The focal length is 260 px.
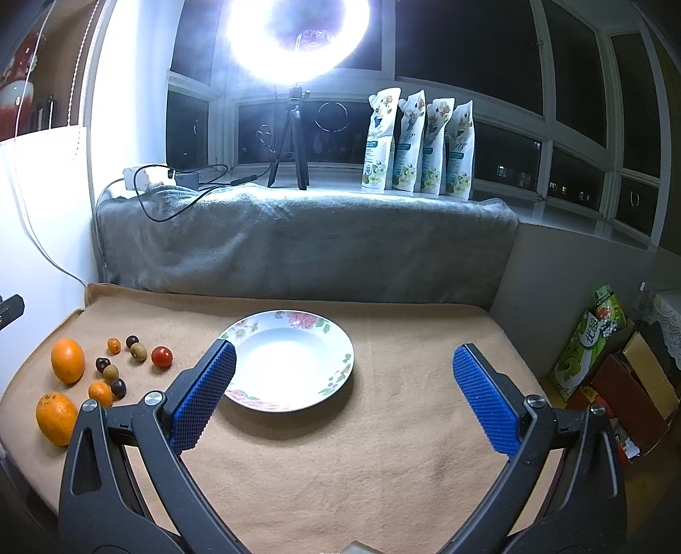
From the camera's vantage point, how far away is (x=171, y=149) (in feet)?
2.383

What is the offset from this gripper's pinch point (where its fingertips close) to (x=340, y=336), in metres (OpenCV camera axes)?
(-0.004, 0.053, 0.214)

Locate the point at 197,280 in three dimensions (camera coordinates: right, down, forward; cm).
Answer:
(-24.4, 2.0, 39.6)

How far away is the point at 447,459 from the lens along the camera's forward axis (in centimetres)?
19.7

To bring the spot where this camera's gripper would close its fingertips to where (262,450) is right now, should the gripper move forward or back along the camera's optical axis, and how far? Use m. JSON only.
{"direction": "forward", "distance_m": 0.078}

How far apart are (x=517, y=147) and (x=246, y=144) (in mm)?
1312

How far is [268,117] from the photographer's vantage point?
1.013 metres

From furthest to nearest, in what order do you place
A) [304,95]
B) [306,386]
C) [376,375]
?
[304,95], [376,375], [306,386]

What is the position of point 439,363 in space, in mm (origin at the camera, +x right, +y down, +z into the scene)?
(134, 130, 329)

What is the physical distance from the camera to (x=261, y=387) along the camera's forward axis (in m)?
0.278

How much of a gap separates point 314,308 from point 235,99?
3.417 feet

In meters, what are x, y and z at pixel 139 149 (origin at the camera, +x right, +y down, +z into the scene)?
(-0.539, -0.317, 0.489)

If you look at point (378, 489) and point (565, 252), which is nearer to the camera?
point (378, 489)

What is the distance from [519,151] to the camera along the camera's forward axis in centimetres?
99.3

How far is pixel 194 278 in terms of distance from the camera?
39.4cm

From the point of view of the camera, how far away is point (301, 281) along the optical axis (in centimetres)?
41.2

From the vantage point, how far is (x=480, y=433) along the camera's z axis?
21.9 centimetres

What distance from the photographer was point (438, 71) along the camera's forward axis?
0.858m

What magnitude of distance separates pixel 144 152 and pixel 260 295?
0.554 m

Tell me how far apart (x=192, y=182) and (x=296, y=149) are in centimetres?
22.8

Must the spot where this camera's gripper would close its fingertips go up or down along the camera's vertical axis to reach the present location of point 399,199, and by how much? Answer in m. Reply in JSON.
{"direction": "up", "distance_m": 0.142}

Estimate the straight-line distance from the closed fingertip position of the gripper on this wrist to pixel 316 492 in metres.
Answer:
0.169

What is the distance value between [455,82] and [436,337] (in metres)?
1.121

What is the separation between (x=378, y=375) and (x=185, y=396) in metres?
0.280

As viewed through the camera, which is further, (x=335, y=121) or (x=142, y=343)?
(x=335, y=121)

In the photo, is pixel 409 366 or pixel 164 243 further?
pixel 164 243

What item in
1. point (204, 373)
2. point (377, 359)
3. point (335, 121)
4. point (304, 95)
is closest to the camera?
point (204, 373)
